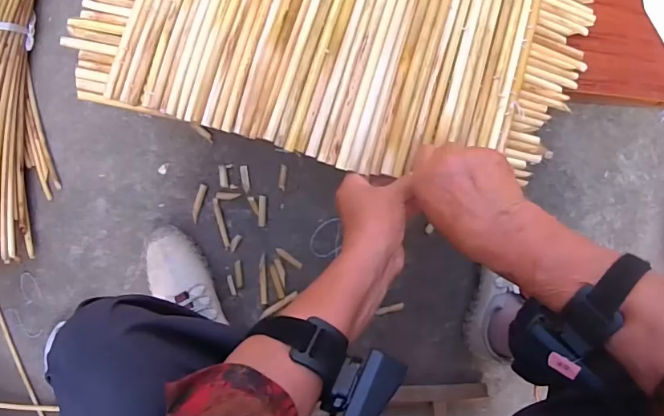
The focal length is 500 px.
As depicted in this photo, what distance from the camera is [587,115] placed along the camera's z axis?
0.692 meters

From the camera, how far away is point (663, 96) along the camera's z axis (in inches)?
19.37

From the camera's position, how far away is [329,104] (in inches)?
17.24

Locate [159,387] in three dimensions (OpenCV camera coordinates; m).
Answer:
(-0.105, 0.104, 0.266)

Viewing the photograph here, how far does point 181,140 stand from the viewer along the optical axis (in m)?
0.642

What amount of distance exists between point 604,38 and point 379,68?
0.879 ft

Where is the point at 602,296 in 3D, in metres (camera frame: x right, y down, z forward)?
(0.164, 0.058, 0.268)

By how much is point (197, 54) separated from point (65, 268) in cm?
43.7

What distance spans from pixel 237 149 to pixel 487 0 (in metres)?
0.369

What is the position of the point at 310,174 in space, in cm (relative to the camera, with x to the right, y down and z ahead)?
(-2.9, -4.4, 66.7)

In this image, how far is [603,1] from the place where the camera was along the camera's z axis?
461 mm

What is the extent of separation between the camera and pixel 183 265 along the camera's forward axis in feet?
2.038

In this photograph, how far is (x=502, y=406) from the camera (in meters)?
0.742

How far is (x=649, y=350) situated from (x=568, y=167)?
50.0 centimetres

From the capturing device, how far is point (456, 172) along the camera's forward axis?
0.356 metres

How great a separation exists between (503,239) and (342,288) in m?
0.119

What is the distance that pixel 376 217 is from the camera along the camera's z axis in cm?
39.5
